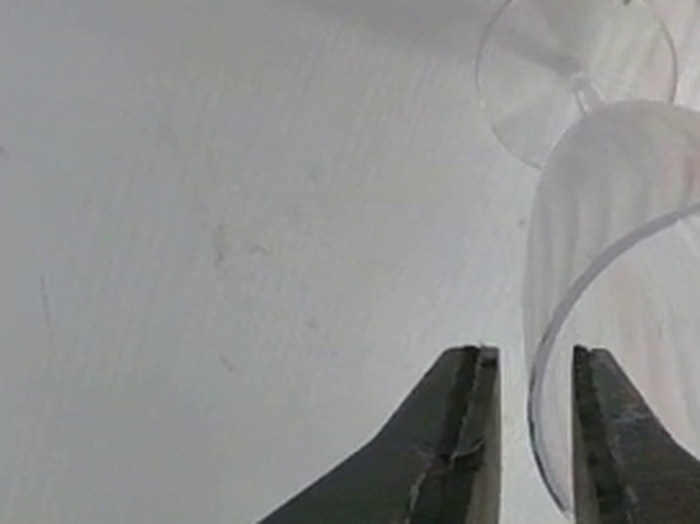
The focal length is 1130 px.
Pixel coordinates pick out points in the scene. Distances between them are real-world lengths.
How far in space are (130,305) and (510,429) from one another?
0.417 feet

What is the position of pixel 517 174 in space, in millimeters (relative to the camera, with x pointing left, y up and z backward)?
(-52, 27, -342)

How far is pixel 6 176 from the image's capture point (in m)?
0.358

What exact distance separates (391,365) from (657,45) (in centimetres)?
13.2

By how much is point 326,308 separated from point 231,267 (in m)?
0.032

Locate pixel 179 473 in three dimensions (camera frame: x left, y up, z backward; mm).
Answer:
(54, -70, -387)

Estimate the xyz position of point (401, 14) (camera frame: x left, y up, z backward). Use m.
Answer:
(-0.016, 0.073, -0.329)

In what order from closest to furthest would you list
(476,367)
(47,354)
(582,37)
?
(476,367)
(582,37)
(47,354)

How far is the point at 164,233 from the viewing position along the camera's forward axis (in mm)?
359

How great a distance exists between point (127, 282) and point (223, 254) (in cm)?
3.1

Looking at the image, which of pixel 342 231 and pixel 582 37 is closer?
pixel 582 37

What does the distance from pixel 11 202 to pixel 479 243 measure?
0.142 meters

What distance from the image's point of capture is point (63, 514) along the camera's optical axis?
15.58 inches

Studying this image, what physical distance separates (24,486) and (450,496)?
325mm

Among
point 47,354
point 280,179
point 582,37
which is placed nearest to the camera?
point 582,37

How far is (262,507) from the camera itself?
388 millimetres

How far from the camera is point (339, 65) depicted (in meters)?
0.336

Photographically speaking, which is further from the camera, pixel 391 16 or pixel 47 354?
pixel 47 354

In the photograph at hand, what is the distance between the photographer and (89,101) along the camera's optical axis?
0.348 metres

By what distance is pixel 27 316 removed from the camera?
373 mm

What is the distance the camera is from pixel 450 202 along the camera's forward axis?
347mm

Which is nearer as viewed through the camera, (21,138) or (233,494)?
(21,138)

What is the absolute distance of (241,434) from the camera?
380 millimetres
